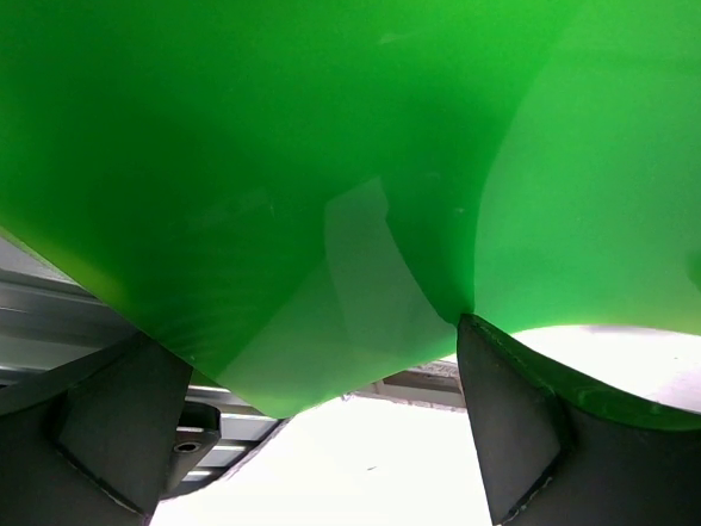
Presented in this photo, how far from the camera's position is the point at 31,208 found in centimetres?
8.3

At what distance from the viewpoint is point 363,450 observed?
214 millimetres

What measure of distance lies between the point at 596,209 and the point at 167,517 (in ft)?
0.808

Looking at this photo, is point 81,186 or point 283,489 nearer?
point 81,186

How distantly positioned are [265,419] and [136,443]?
3.01 inches

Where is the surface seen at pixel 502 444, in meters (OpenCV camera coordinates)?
(0.034, 0.041, 0.105)

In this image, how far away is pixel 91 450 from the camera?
0.086 meters

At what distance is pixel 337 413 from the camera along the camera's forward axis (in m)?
0.179

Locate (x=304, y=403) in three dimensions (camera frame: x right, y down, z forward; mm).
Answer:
(-16, 50, 166)

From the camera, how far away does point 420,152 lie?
9.6 cm

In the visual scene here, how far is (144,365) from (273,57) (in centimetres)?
7.6

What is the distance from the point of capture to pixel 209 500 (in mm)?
229

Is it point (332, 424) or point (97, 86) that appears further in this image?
point (332, 424)

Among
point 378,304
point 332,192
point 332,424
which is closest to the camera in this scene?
point 332,192

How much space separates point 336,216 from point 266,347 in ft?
0.165

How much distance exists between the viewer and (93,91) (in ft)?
0.239

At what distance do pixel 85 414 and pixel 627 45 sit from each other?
12.1 centimetres

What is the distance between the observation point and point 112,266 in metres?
0.098

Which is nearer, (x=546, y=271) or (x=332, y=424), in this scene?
(x=546, y=271)

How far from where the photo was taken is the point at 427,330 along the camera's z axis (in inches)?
5.75

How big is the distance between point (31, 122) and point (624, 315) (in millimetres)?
181

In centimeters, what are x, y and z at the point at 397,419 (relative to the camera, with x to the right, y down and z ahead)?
(2.0, 6.5, 19.4)

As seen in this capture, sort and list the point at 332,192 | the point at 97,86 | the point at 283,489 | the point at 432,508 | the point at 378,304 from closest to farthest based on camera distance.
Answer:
the point at 97,86
the point at 332,192
the point at 378,304
the point at 283,489
the point at 432,508
